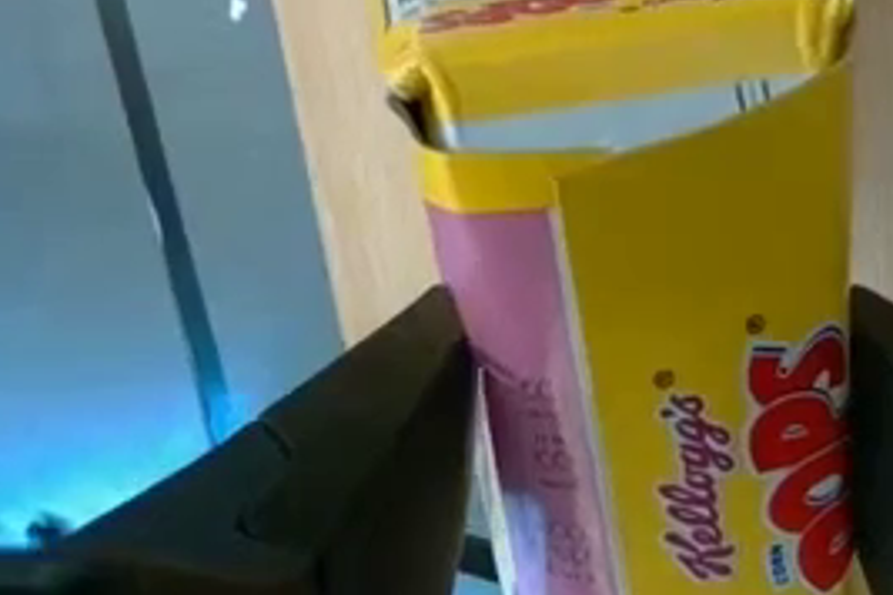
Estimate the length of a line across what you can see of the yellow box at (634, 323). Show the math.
Actual span ≈ 3.1 cm
Endpoints: (467, 332), (847, 312)
Apparent span = sqrt((847 - 467)^2 + (332 - 312)^2) = 381 px
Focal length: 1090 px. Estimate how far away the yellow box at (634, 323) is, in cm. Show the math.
Depth = focal length * actual span / apparent span = 1090 * 3.1 / 381 = 8.9 cm
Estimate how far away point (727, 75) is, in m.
0.082
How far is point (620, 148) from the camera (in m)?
0.081
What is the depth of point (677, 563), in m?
0.092
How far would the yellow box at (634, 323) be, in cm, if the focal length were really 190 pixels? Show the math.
Depth = focal length * actual span / apparent span = 190 * 3.1 / 381 = 1.5 cm
